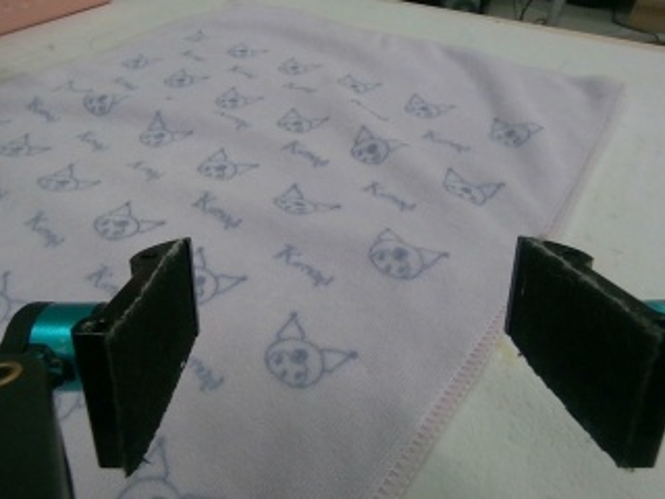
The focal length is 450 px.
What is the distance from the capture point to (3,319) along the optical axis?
16.4cm

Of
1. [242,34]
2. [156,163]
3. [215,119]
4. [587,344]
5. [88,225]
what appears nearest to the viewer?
[587,344]

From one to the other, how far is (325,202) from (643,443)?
160 mm

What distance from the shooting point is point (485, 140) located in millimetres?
252

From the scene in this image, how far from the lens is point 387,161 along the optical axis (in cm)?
23.8

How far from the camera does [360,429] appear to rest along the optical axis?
0.136 m

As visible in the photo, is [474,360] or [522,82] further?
[522,82]

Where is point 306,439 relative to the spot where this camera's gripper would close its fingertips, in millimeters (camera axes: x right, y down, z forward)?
(-10, 50, 21)

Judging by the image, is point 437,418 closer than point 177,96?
Yes

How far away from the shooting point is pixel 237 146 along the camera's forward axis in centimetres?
25.0

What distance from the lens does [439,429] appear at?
0.447 feet

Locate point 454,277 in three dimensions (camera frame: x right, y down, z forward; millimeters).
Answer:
(47, 11, 179)

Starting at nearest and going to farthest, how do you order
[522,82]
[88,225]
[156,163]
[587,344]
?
[587,344]
[88,225]
[156,163]
[522,82]

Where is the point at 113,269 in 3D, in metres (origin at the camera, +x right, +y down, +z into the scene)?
(-0.091, 0.008, 0.183)

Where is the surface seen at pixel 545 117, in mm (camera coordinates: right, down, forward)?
(124, -77, 270)

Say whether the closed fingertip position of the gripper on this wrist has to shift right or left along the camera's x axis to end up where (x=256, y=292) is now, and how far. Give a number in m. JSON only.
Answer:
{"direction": "left", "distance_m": 0.031}

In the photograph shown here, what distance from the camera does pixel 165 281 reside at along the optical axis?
0.087 meters

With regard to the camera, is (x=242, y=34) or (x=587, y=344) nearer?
(x=587, y=344)

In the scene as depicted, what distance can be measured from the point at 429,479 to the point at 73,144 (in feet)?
0.828

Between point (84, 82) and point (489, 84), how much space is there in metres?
0.284

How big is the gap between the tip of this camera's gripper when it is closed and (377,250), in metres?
0.079

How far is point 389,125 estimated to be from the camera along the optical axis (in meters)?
0.264

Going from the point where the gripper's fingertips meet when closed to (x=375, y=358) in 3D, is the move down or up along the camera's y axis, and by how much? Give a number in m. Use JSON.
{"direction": "down", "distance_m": 0.030}

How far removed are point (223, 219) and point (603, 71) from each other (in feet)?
0.911

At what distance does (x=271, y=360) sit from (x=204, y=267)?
0.054 m

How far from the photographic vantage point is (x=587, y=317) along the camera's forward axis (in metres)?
0.080

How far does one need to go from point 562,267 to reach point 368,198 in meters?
0.134
